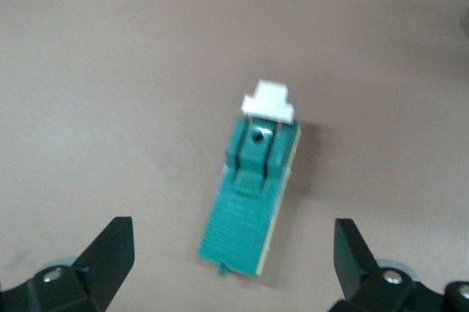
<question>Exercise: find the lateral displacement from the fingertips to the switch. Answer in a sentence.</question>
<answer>Relative to the jaws, the side-to-side position of the switch is 0.3 inches right.</answer>
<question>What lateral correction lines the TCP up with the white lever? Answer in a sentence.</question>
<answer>I need to move sideways to line up with the white lever, and the move is 0.8 inches right.</answer>
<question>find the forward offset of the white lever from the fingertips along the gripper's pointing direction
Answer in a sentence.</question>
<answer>The approach depth from the fingertips to the white lever is about 4.2 inches.</answer>
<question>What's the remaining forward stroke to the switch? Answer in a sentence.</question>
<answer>The forward offset of the switch from the gripper's fingertips along the gripper's pointing direction is 3.6 inches.</answer>
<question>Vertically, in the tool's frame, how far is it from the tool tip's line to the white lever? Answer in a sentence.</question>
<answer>On the wrist cam picture, the white lever is away from where the fingers aim, vertically, by 2.2 inches up.</answer>
